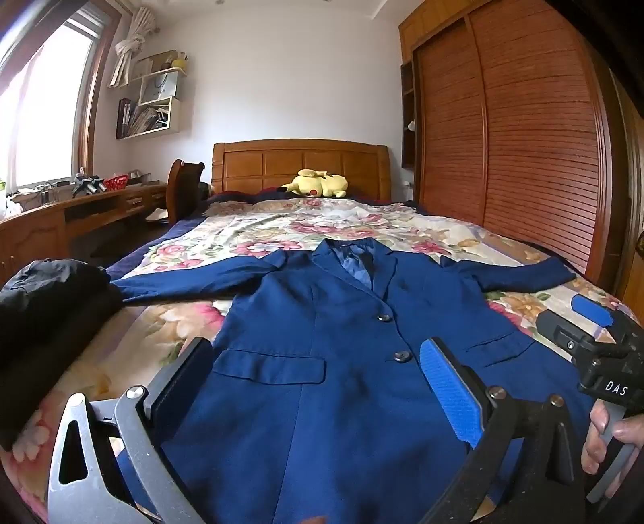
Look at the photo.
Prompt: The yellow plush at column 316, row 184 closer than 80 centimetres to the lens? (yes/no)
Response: No.

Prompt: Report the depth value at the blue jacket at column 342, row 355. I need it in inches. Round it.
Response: Depth: 11 inches.

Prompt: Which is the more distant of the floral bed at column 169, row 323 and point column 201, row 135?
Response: Farther: point column 201, row 135

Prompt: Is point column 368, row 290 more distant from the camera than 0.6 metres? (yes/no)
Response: No.

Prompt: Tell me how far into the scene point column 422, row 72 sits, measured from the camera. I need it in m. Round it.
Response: Around 1.30 metres.

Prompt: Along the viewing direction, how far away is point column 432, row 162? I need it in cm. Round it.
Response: Close to 146 centimetres.

